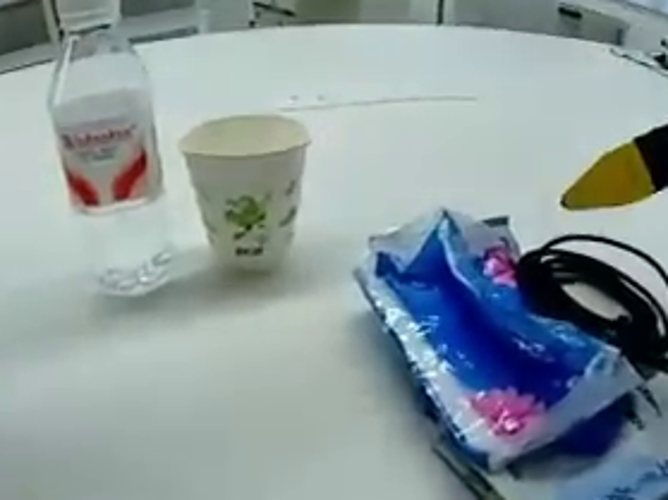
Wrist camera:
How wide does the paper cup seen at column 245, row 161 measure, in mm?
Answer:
~57 millimeters
